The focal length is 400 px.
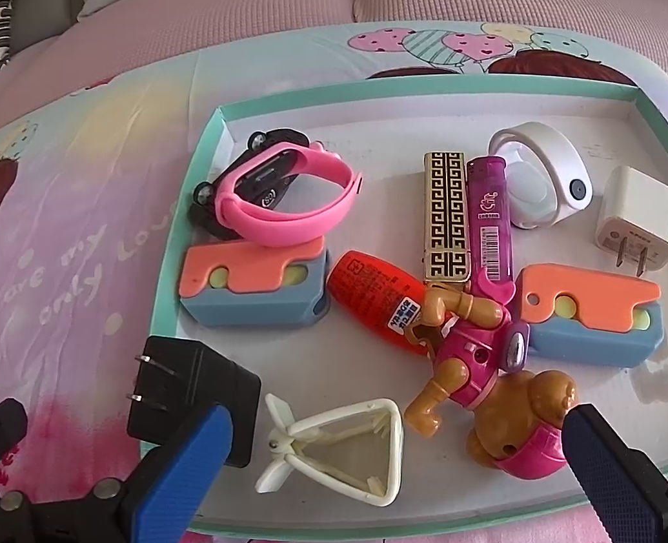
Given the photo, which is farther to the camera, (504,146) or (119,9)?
(119,9)

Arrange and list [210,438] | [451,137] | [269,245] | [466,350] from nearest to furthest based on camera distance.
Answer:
[210,438], [466,350], [269,245], [451,137]

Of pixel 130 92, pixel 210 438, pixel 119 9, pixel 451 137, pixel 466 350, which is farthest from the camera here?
pixel 119 9

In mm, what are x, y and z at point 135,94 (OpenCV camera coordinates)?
(-201, -173, 330)

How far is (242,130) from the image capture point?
247 mm

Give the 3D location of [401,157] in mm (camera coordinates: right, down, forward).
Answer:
(38, -66, 221)

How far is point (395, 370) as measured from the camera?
16.0 centimetres

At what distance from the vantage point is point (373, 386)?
15.9cm

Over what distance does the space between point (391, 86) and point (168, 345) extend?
190mm

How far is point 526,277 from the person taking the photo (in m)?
0.147

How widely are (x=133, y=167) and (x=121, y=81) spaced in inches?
7.15

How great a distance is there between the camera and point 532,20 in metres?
0.370

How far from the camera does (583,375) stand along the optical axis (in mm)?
142

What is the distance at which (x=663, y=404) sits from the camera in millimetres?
125

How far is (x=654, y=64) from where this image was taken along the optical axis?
11.31 inches

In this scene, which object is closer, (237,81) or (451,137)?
(451,137)

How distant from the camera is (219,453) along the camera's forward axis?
0.100m

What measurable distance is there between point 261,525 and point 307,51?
34.6cm

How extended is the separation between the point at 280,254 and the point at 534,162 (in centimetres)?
14.7

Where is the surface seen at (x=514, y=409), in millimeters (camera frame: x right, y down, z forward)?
(57, 44, 113)

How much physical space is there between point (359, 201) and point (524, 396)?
0.433ft

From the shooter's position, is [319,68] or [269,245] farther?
[319,68]

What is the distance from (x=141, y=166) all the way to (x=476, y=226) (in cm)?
23.7
